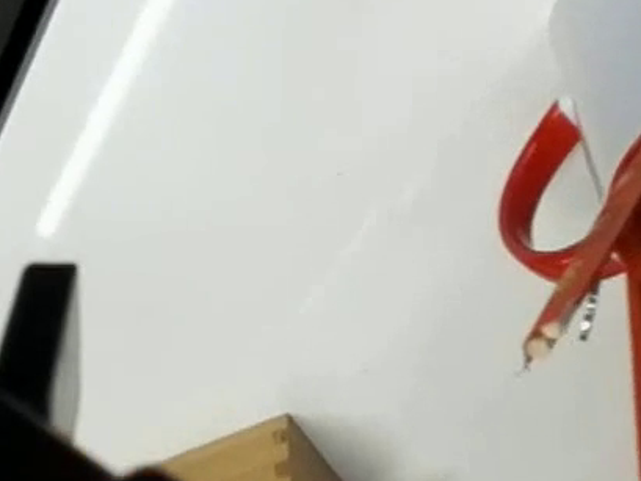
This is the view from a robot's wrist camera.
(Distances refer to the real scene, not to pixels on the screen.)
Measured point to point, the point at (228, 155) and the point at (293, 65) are 5.1 cm apart.
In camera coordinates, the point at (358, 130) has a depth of 47.0 cm.
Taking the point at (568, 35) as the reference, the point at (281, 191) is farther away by 6.7 cm.
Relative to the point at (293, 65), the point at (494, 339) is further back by 9.8 cm.
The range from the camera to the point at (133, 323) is 53.2 cm.
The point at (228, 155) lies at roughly 47.4 cm from the camera.
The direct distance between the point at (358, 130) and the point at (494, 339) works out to 13.4 cm.
